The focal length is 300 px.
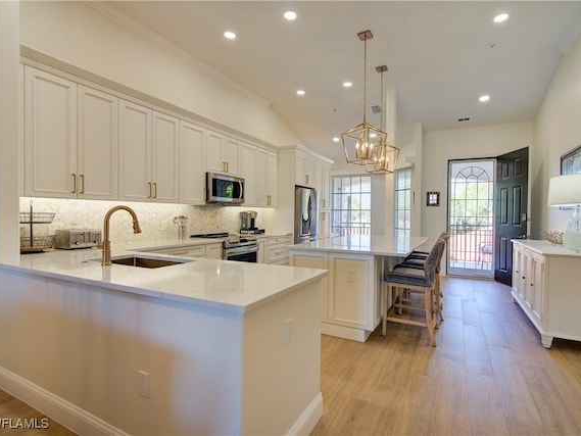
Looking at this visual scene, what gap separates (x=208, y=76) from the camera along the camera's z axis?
459 cm

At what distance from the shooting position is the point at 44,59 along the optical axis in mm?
2597

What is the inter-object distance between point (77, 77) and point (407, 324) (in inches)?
157

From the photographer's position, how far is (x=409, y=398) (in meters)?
1.99

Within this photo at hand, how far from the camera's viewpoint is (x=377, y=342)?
290 cm

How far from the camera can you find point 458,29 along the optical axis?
3.37 meters

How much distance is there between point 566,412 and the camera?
5.99ft

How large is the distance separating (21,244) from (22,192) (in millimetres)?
462

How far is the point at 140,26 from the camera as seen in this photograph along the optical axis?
357 centimetres

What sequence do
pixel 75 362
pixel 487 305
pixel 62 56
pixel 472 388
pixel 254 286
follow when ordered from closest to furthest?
pixel 254 286 < pixel 75 362 < pixel 472 388 < pixel 62 56 < pixel 487 305

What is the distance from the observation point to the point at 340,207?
25.8ft

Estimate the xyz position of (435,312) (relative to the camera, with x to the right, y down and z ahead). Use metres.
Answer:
(1.68, 1.10, 3.45)

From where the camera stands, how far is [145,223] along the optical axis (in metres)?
3.81

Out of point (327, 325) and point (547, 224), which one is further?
point (547, 224)

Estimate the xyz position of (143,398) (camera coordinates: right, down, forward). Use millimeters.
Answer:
(-685, 847, 1464)

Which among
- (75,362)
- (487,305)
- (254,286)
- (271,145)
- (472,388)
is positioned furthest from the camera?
(271,145)

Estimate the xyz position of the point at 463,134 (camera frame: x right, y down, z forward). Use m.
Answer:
(3.48, -1.68, 5.95)

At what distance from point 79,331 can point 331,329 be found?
7.03 ft

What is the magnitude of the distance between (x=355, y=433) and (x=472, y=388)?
101 cm

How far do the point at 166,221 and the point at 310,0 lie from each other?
307 centimetres

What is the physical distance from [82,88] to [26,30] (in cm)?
55

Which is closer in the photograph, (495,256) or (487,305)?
(487,305)

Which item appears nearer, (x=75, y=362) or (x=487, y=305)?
(x=75, y=362)
